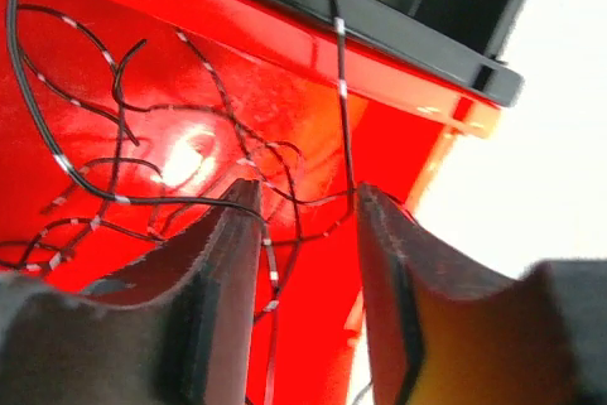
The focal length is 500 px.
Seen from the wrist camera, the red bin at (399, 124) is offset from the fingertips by 1.4 inches to the right.
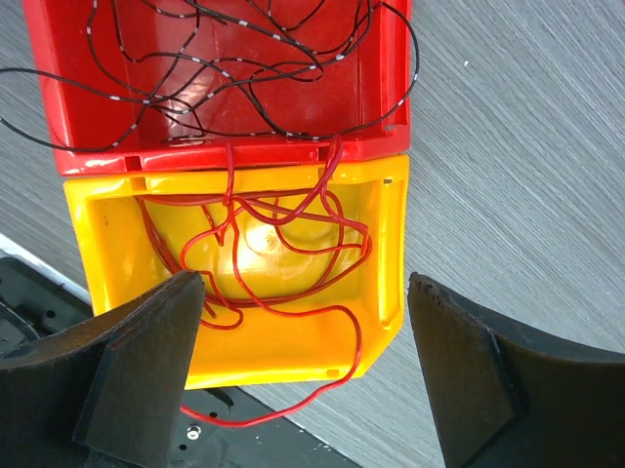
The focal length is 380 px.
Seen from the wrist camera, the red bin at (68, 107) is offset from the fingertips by 4.1 inches to the left.
